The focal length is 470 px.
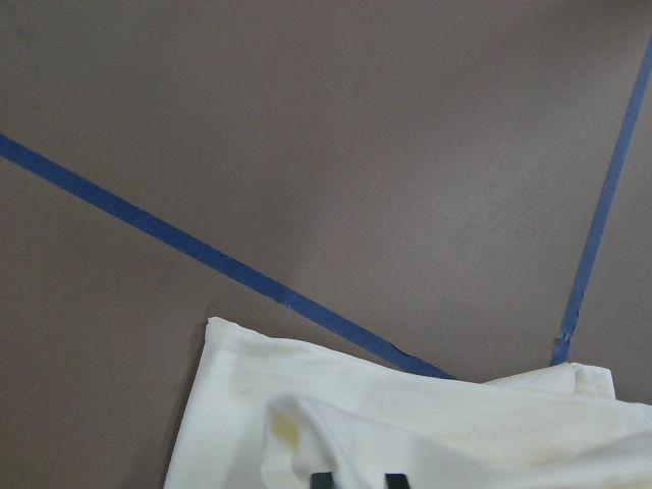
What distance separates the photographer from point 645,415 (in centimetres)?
27.3

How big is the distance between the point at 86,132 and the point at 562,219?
11.48 inches

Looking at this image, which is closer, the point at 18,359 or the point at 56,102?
the point at 18,359

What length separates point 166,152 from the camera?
26.0cm

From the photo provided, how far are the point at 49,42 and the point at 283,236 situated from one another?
167 mm

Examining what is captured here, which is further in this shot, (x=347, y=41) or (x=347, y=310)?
(x=347, y=41)

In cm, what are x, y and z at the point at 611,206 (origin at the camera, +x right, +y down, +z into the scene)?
(19.4, -2.8, 32.2)

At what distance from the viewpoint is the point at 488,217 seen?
11.68 inches

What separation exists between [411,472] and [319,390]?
5.8cm

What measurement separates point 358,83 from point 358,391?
18.5 centimetres

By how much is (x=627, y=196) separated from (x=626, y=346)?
0.10 metres

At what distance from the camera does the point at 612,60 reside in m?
0.35

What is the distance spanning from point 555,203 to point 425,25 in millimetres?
147

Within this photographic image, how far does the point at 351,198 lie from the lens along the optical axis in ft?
0.91

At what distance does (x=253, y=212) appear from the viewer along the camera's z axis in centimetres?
26.4

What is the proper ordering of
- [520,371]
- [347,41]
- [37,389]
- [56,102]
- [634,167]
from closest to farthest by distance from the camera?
[37,389] → [56,102] → [520,371] → [347,41] → [634,167]

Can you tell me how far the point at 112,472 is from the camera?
0.22m

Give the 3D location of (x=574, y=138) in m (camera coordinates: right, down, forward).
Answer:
(0.171, -0.076, 0.328)

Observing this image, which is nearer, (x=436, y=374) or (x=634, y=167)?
(x=436, y=374)

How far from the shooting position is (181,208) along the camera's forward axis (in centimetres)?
25.6

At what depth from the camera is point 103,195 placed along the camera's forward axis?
24.7cm

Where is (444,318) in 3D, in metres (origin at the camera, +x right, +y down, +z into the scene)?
(0.068, 0.041, 0.274)

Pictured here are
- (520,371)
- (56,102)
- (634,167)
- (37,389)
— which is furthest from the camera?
(634,167)
